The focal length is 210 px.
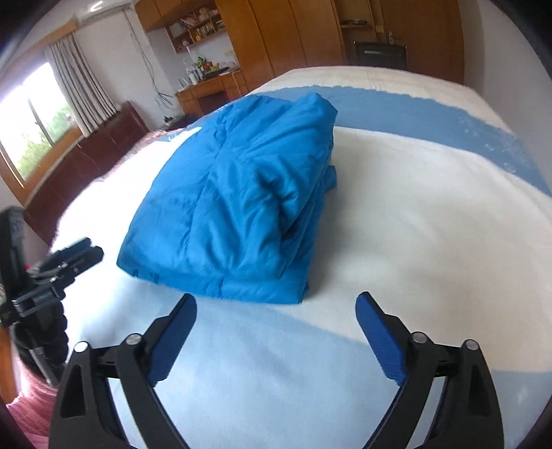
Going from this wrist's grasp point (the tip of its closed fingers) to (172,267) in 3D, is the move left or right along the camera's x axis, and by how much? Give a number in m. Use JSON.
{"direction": "left", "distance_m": 0.088}

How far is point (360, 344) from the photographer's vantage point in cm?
13.6

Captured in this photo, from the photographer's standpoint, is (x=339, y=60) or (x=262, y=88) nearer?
(x=262, y=88)

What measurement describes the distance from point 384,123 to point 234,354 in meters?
0.443

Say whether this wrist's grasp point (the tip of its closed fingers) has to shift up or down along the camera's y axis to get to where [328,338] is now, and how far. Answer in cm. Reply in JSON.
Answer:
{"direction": "down", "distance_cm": 4.4}

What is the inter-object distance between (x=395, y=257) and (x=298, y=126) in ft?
0.516

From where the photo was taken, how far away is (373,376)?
0.387 ft

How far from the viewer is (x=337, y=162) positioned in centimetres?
28.4

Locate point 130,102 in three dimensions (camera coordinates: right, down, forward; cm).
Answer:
(-172.0, -156.3, 166.4)

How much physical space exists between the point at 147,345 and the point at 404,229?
0.232 meters

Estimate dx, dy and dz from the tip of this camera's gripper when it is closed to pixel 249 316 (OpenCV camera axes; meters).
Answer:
(-0.025, 0.035, 0.044)

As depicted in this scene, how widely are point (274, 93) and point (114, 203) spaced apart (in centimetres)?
60.2

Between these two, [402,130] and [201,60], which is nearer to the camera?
[402,130]

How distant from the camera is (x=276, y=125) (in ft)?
0.651

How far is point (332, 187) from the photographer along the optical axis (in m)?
0.251

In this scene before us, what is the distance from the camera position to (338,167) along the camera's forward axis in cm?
27.7

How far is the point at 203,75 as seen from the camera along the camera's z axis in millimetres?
2153

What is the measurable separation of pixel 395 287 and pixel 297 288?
0.089m

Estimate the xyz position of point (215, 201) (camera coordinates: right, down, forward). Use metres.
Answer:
(-0.048, -0.026, 0.161)

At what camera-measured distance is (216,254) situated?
14.4 cm

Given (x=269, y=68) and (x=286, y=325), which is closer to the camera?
(x=286, y=325)

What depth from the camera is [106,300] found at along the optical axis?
0.681 ft

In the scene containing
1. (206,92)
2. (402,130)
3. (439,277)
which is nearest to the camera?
(439,277)

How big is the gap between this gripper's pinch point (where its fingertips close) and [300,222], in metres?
0.061

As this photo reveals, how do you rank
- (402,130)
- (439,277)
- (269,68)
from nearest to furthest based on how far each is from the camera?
(439,277)
(402,130)
(269,68)

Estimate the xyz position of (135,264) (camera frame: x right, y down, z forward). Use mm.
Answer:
(-146, 31, 181)

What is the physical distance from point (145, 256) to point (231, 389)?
141 mm
